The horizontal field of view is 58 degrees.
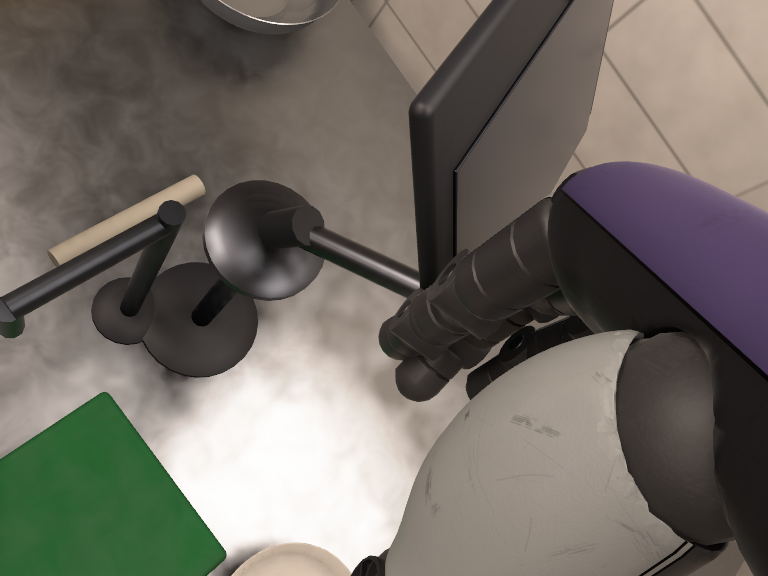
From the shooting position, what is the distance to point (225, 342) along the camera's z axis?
0.931 m

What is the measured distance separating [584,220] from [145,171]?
2.924 feet

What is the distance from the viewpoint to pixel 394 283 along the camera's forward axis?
1.903 feet

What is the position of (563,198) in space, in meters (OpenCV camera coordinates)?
(0.052, -0.026, 0.197)

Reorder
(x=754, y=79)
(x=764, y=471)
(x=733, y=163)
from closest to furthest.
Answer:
(x=764, y=471), (x=754, y=79), (x=733, y=163)

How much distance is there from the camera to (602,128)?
1.077 metres

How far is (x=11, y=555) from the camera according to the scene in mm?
760

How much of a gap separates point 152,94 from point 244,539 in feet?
2.096

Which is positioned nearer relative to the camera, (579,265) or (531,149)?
(579,265)

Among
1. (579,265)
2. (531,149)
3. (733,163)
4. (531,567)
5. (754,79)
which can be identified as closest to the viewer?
(531,567)

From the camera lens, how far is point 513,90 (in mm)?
312

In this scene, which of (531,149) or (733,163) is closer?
(531,149)

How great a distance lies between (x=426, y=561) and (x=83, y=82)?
0.989 meters

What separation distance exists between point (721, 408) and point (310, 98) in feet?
3.540

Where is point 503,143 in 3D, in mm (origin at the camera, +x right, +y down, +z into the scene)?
(57, -69, 329)

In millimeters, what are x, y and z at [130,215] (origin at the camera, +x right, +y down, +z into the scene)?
(-335, -96, 909)

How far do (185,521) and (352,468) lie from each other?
0.241 m

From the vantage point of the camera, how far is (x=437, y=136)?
25.6 cm

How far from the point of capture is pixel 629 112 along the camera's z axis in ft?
3.378

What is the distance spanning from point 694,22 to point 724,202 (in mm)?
880

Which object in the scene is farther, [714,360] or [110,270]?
[110,270]

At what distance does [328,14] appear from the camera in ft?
3.898

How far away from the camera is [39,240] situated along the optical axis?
0.881 metres
